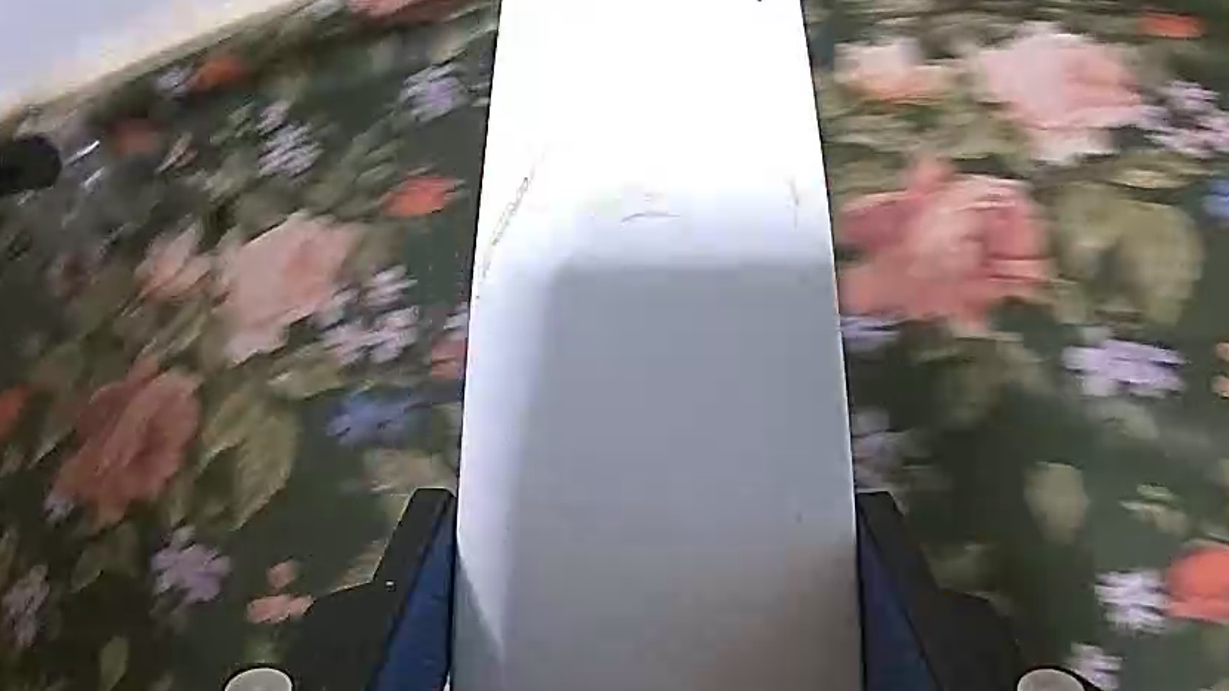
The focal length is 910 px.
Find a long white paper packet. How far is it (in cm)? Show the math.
Location: (655, 351)
Opposite edges: (462, 423), (849, 423)
Apparent size = 849 − 462 = 387 px
Actual size ≈ 5.0 cm
Distance = focal length × actual size / apparent size = 910 × 5.0 / 387 = 11.8 cm
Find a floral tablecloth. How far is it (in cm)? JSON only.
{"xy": [1188, 351], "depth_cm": 20.2}
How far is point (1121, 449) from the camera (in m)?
0.193
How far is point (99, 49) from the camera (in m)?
0.322
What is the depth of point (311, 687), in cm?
7.4
